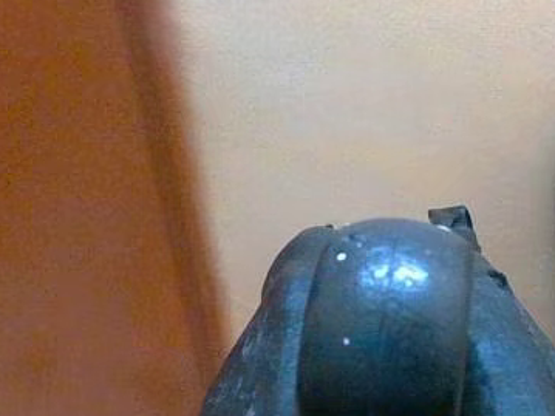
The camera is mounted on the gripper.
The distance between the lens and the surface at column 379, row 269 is 61 millimeters.
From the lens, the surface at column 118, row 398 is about 858 millimeters away.
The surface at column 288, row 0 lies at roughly 610 millimeters from the camera.
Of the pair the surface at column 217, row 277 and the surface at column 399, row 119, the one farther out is the surface at column 217, row 277.
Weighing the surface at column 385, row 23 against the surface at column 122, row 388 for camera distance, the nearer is the surface at column 385, row 23.
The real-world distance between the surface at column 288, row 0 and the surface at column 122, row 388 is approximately 547 millimeters.
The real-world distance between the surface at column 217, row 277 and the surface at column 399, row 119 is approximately 289 millimeters.
